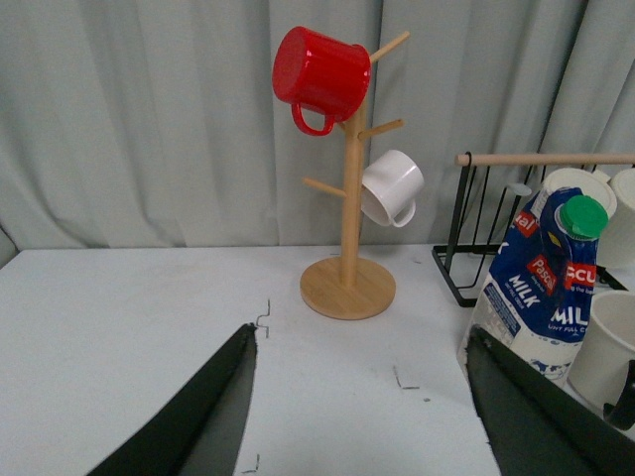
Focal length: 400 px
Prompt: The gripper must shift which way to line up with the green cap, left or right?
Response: right

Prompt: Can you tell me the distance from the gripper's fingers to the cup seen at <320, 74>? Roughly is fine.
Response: 29 centimeters

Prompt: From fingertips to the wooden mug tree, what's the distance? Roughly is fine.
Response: 41 centimeters

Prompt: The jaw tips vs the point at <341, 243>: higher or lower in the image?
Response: lower

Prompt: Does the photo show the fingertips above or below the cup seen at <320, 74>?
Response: below

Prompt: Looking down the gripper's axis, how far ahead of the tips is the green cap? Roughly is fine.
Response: 17 centimeters

